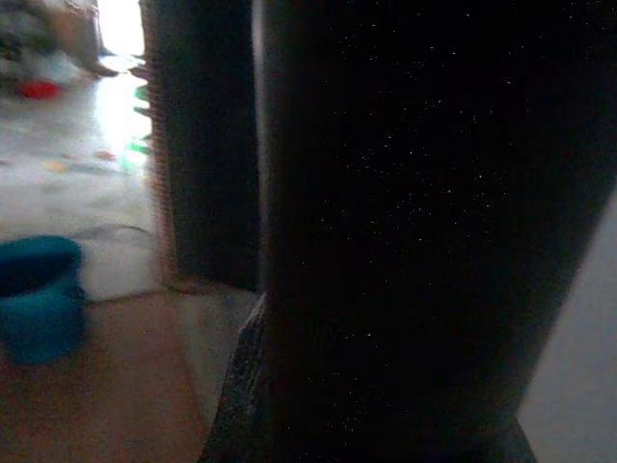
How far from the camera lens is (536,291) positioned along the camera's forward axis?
0.228 feet

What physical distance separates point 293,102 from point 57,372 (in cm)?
110.8

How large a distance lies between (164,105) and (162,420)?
72.2 cm

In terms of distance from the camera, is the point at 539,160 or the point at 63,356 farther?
the point at 63,356

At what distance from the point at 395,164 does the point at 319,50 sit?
2.1cm

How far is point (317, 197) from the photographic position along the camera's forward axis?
0.072 metres

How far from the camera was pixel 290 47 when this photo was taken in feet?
0.206

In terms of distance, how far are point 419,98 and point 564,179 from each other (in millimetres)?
26

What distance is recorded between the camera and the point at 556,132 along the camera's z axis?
0.057 metres

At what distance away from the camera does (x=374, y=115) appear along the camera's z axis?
6.0 centimetres

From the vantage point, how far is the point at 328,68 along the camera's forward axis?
60 millimetres

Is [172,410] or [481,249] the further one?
[172,410]

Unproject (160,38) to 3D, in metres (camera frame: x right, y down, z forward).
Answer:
(-0.336, -0.428, 0.884)

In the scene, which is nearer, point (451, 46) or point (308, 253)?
point (451, 46)

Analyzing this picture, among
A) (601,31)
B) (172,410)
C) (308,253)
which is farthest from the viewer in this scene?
(172,410)

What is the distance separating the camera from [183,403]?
0.899m

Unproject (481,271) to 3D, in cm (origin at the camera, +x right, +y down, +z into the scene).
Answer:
(2.9, 0.7, 6.6)

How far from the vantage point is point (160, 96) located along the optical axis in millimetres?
932

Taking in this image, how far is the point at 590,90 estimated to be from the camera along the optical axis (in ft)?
0.181

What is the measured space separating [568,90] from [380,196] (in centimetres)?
3.0

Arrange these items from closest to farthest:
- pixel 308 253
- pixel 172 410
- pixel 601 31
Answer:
pixel 601 31 → pixel 308 253 → pixel 172 410

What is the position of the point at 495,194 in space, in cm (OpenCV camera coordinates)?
(2.9, -0.5, 6.1)

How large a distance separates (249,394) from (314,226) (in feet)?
0.105
